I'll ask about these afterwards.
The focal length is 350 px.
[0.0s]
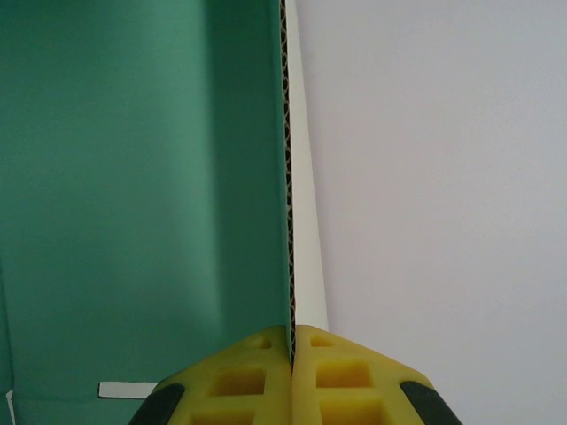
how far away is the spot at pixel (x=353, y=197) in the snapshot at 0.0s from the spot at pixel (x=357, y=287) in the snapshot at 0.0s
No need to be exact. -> 133 mm
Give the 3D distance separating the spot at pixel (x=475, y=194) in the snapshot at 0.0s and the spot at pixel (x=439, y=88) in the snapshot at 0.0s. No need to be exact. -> 139 mm
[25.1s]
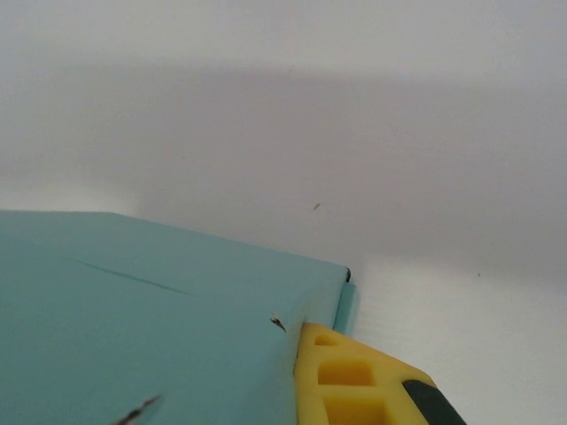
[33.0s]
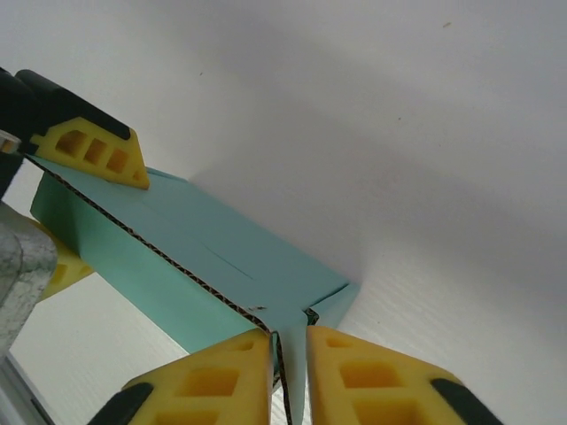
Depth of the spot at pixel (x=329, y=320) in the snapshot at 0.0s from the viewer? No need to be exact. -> 530 mm
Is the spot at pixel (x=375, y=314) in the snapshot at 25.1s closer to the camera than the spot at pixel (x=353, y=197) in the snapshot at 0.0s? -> Yes
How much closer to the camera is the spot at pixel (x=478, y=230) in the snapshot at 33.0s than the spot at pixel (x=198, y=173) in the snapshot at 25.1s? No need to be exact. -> 33 mm
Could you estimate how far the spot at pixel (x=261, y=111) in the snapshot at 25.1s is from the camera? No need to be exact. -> 234 mm
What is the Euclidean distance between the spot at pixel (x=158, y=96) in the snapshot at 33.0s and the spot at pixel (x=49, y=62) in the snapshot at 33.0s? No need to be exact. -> 145 mm
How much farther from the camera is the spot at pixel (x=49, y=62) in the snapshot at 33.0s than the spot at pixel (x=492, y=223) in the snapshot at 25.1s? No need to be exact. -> 145 mm
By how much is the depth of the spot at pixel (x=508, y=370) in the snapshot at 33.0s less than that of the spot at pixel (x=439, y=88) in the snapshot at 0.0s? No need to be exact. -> 245 mm
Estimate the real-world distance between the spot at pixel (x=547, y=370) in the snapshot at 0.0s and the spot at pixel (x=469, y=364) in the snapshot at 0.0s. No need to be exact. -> 86 mm
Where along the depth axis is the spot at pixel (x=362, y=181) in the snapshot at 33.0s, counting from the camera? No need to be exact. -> 223 mm
